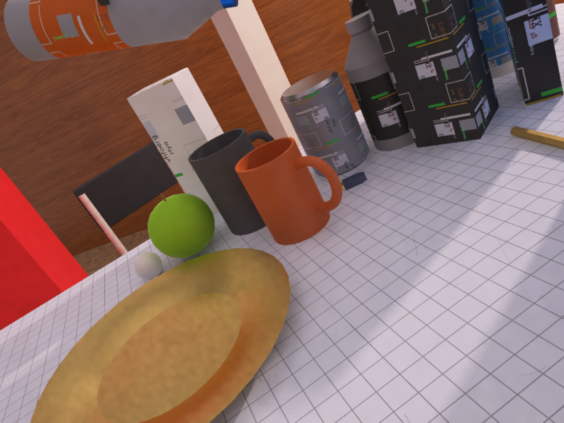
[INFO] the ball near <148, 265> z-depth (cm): 51
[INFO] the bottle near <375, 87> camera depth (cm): 50
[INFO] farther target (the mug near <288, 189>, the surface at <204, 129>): surface at <204, 129>
